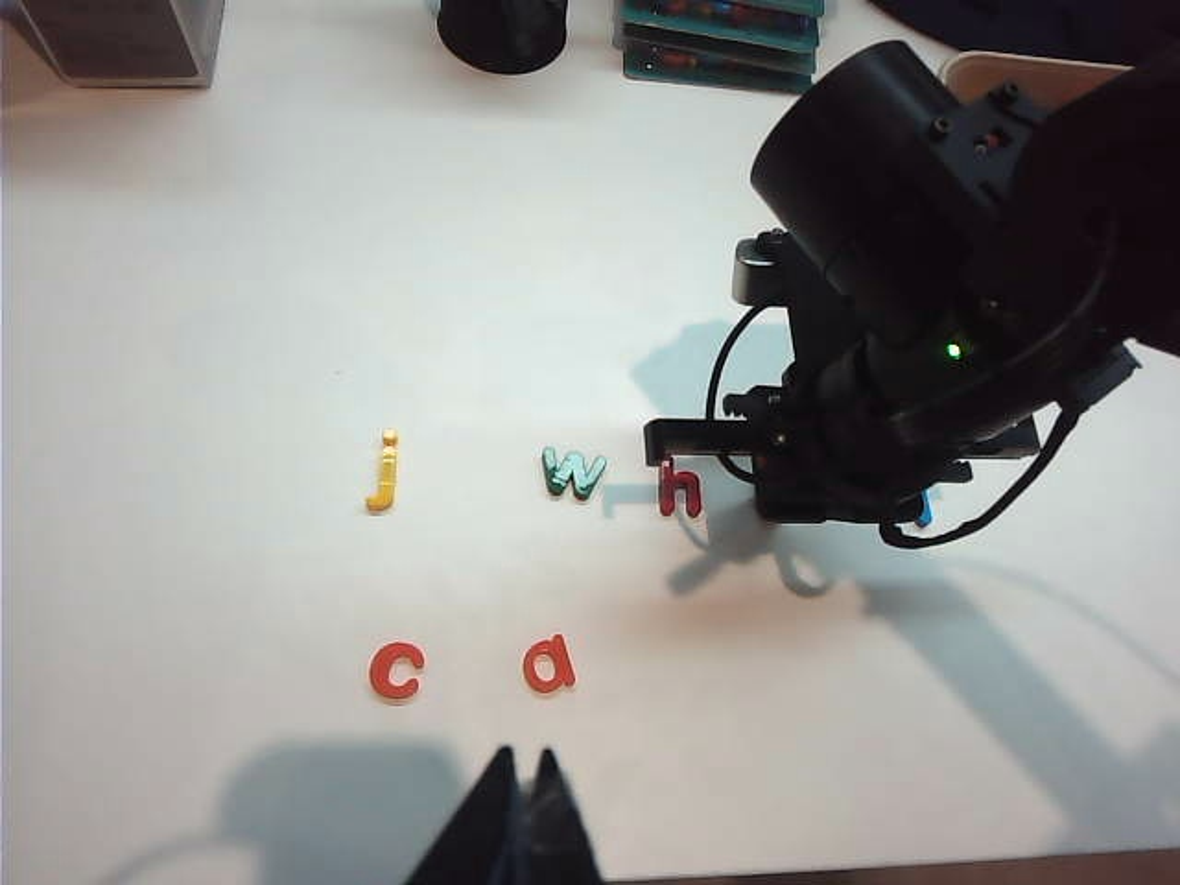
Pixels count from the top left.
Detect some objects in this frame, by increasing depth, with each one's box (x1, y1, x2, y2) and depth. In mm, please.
1. red letter a: [522, 634, 575, 693]; 382 mm
2. teal letter w: [542, 446, 607, 502]; 419 mm
3. gray container: [20, 0, 223, 87]; 464 mm

